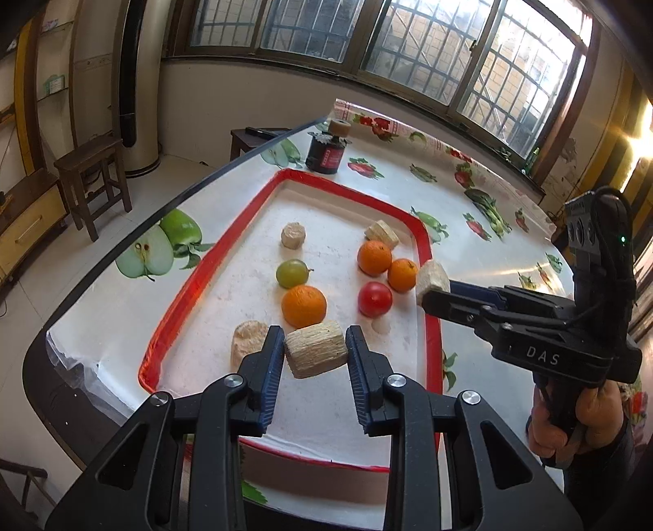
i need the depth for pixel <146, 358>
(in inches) I'd say 4.8 in.
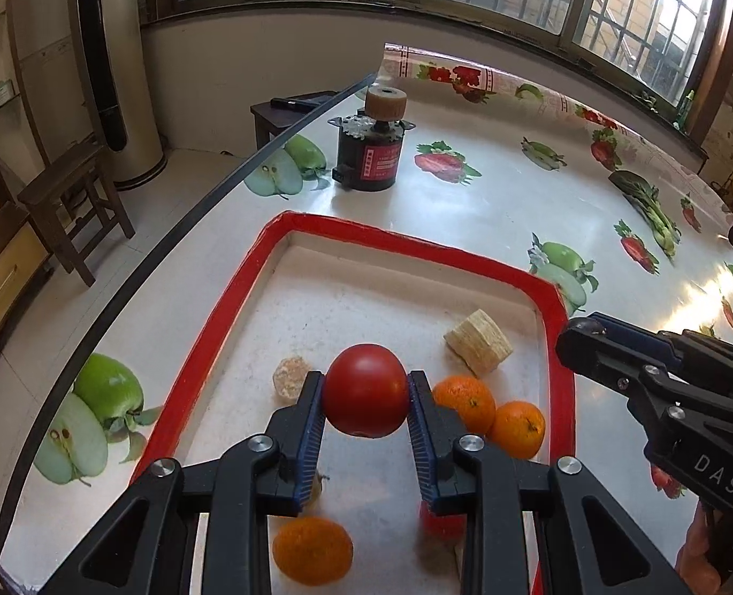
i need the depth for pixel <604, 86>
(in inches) I'd say 31.7 in.
